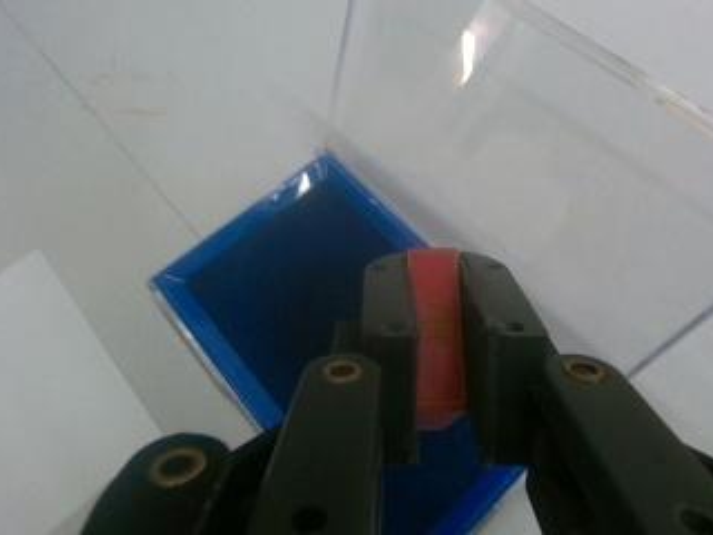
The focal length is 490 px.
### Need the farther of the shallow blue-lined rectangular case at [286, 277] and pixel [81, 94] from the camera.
pixel [81, 94]

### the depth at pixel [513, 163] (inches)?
approx. 8.1 inches

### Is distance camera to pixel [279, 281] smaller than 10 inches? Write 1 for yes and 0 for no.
1

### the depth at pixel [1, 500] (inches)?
approx. 6.7 inches

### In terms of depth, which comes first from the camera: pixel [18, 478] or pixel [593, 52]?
pixel [18, 478]

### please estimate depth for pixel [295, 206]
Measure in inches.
approx. 7.4 inches

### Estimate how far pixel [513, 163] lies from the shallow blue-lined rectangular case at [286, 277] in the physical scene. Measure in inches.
approx. 4.3 inches

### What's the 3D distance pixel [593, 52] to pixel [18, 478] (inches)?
approx. 11.7 inches

